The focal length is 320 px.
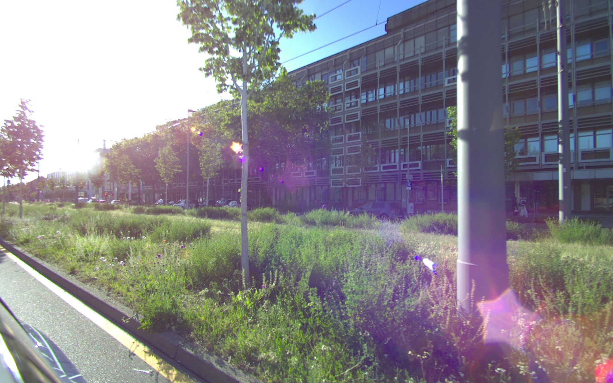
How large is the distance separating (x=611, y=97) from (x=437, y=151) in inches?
546

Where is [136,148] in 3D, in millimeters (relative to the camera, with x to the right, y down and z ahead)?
(-33920, -8387, 65419)

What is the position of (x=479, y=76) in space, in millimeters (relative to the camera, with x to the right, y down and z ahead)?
(1404, -879, 2519)

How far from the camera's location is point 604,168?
74.6 feet

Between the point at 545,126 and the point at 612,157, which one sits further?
the point at 545,126

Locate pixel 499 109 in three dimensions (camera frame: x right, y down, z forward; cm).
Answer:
(152, -60, 245)

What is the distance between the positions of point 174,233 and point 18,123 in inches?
570

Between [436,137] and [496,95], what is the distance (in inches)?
1313

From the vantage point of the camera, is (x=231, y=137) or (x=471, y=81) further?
(x=231, y=137)

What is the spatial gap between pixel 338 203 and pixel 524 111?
77.1 ft

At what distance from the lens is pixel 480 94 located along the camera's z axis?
252cm

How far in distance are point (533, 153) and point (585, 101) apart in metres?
9.35

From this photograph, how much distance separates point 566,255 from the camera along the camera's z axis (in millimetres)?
6632

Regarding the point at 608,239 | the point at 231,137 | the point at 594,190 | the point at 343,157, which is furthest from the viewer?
the point at 343,157

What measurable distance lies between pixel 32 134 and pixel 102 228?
28.0 feet

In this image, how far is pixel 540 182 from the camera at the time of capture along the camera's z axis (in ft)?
99.8

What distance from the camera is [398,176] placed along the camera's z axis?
3702cm

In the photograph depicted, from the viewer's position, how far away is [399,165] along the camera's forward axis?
35.7 metres

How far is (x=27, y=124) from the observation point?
54.4ft

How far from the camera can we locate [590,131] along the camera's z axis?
2777 cm

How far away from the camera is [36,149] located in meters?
16.3

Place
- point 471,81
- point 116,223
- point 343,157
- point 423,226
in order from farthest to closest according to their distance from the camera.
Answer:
point 343,157, point 423,226, point 116,223, point 471,81

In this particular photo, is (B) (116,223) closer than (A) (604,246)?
No
